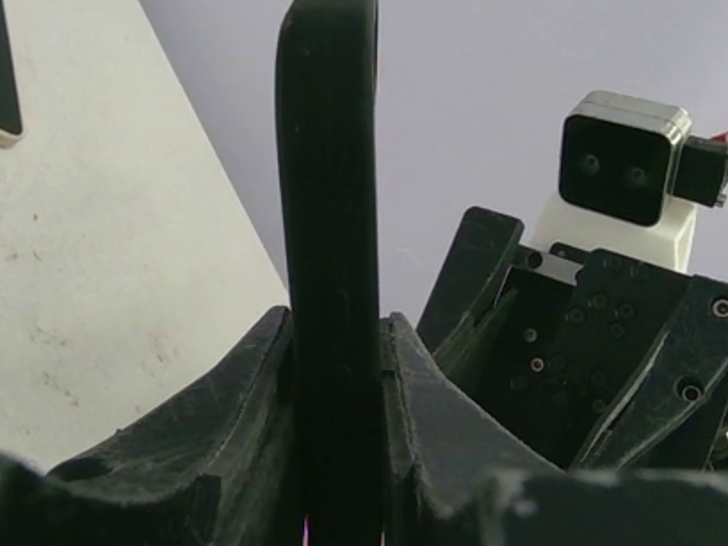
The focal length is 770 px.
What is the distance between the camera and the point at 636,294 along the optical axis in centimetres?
27.0

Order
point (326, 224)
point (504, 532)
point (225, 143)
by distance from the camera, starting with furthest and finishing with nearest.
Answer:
point (225, 143)
point (326, 224)
point (504, 532)

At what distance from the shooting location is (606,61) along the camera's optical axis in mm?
743

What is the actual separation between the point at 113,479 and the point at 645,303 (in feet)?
0.759

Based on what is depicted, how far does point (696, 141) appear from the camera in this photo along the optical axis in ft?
0.905

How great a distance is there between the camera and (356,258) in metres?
0.096

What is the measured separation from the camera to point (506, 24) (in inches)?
29.68

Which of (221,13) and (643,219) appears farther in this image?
(221,13)

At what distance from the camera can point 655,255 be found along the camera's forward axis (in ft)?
0.951

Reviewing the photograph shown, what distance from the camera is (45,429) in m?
0.429

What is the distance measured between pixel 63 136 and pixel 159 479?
0.542m

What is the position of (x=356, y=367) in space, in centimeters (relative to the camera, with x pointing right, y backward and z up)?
(-0.1, -10.3, -1.2)

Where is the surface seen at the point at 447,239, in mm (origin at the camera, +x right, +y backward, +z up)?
(88, -804, 36)

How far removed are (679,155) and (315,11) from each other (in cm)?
22.4

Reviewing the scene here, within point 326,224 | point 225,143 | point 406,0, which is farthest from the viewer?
point 225,143

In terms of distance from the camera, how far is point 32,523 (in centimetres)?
3.8

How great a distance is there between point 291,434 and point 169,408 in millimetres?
19

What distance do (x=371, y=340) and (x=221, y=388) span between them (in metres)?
0.020

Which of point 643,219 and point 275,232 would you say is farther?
point 275,232

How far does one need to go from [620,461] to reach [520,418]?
51 millimetres

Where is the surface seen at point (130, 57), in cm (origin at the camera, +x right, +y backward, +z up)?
(-21.6, -70.6, 20.0)

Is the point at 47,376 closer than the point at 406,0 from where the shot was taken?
Yes

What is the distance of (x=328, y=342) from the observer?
4.01 inches
